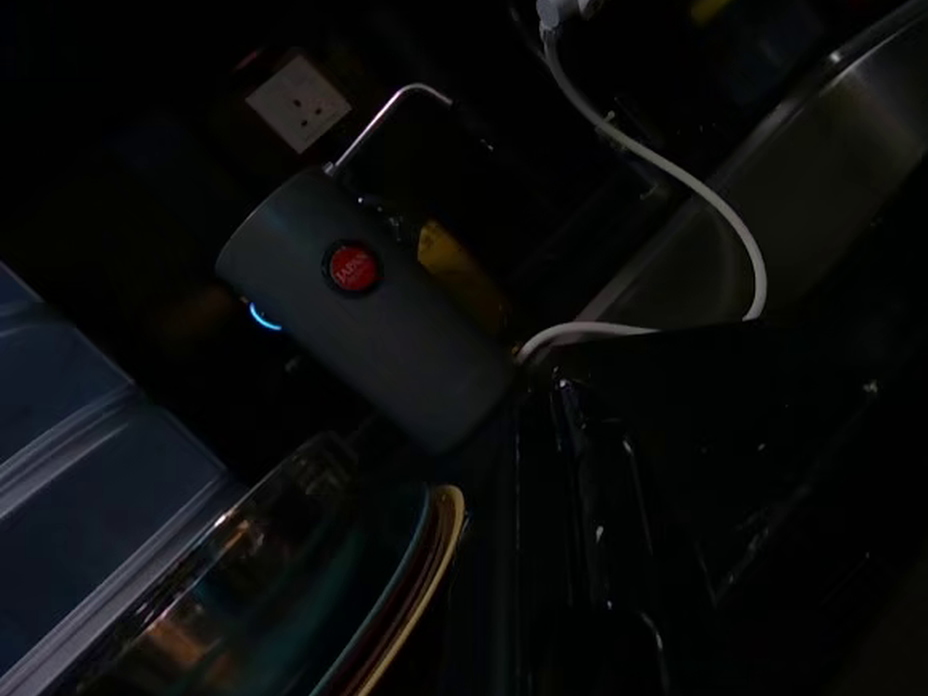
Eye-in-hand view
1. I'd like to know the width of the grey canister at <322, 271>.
Roughly 11.1 cm.
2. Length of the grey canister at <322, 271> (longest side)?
Roughly 23.9 cm.
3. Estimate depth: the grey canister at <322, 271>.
Roughly 50.3 cm.
